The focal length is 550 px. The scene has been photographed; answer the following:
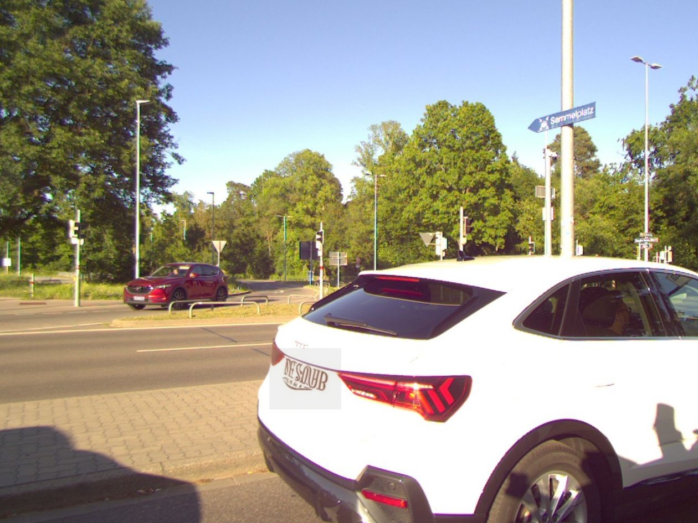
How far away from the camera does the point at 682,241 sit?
5363 cm

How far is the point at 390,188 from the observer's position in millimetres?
68655

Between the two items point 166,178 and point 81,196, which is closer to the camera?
point 81,196

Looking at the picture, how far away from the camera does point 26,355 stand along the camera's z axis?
827cm

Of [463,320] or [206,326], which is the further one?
[206,326]

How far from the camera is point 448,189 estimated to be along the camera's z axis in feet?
199

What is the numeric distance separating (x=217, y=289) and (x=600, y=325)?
1887cm

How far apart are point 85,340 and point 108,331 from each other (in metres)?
1.17

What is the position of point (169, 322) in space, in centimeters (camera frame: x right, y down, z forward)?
(-414, 136, 1270)

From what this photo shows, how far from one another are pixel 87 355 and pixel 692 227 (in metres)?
68.7

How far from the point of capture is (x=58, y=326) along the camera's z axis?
11.8 metres

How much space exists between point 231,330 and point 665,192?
6301cm

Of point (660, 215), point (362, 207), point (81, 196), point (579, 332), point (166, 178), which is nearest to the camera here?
point (579, 332)

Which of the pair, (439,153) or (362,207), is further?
(362,207)

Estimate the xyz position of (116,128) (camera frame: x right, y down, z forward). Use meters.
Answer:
(-13.47, -7.46, 31.91)

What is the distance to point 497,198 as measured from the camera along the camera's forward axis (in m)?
62.8

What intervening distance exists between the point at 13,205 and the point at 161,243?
35.6 ft

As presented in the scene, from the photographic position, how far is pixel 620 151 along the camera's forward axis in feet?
225

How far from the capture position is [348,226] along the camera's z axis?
77551mm

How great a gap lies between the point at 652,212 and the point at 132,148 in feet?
195

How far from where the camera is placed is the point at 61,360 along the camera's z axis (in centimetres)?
787

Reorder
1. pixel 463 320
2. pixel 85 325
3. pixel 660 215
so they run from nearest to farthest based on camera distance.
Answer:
pixel 463 320, pixel 85 325, pixel 660 215

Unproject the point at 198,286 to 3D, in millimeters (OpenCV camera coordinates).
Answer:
(-5433, 864, 19876)
